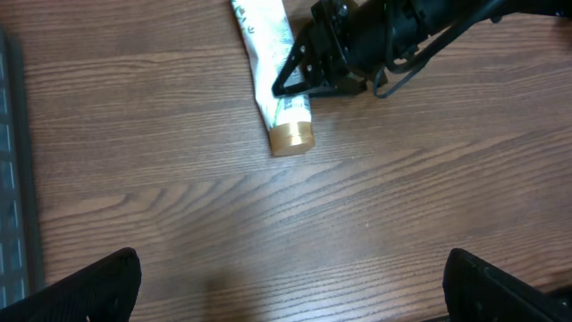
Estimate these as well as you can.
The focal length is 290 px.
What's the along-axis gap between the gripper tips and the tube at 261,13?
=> Close to 30.4 centimetres.
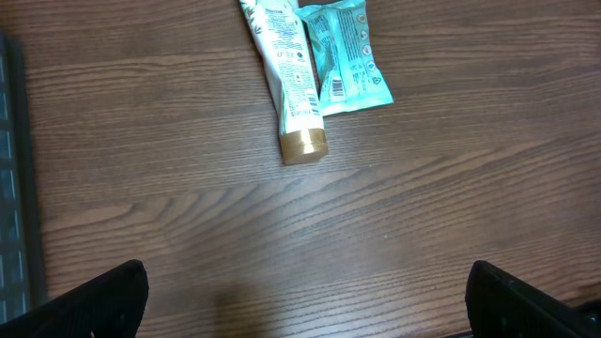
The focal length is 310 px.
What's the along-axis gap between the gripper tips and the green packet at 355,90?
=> Close to 27.2 centimetres.
